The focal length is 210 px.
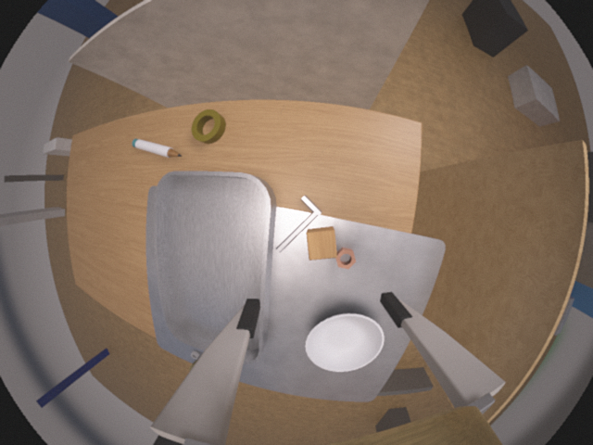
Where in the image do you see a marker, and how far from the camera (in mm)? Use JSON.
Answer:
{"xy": [155, 148], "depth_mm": 283}

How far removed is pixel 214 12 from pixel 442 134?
1.359 metres

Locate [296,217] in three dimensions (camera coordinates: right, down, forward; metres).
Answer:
(-0.001, -0.007, 0.288)

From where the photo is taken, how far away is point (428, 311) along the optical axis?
1.528 ft

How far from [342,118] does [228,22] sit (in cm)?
36.0

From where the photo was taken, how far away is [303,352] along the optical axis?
31.6cm

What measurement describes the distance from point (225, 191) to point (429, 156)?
1.253 m

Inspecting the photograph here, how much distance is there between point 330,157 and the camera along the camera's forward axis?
0.896 feet

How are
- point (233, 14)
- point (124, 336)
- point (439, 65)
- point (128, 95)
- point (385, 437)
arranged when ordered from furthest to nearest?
point (124, 336)
point (128, 95)
point (439, 65)
point (233, 14)
point (385, 437)

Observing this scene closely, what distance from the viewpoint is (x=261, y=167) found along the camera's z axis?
285 mm

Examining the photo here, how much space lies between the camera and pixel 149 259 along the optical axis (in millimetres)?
330

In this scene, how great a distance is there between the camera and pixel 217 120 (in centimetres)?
26.5

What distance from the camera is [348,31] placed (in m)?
0.300

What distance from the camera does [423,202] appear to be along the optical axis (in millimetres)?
609

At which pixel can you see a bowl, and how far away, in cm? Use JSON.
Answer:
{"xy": [345, 342], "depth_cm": 30.0}

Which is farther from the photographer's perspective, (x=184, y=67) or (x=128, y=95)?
(x=128, y=95)

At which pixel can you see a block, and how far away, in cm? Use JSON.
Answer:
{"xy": [321, 243], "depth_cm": 25.2}

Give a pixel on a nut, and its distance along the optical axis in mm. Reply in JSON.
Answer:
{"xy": [349, 261], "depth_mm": 278}

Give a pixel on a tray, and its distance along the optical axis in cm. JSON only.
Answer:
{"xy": [213, 253], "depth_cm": 30.6}

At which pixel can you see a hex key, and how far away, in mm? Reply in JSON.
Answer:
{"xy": [303, 224], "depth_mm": 280}

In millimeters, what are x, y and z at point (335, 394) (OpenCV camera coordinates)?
(82, 359, 324)

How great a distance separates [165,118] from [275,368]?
1.677ft

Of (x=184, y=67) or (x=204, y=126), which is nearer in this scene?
(x=204, y=126)
